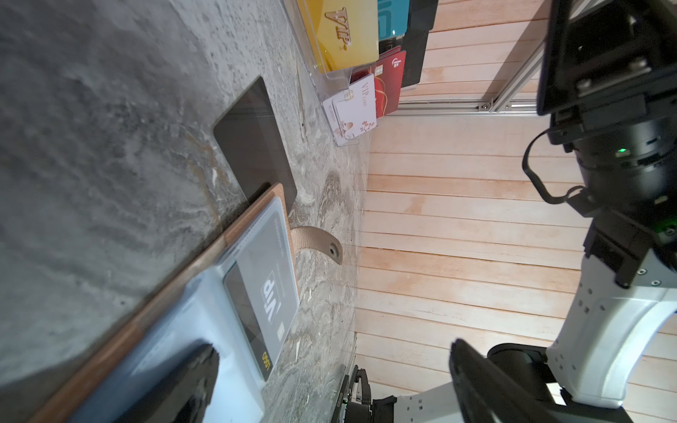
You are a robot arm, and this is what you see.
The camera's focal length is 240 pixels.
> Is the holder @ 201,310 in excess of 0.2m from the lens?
Nope
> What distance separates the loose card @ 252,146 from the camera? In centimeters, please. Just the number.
13.0
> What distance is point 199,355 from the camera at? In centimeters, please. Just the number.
8.4
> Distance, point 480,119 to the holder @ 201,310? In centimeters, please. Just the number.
92.2
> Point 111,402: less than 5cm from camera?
Nope
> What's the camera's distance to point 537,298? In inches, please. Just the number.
28.6
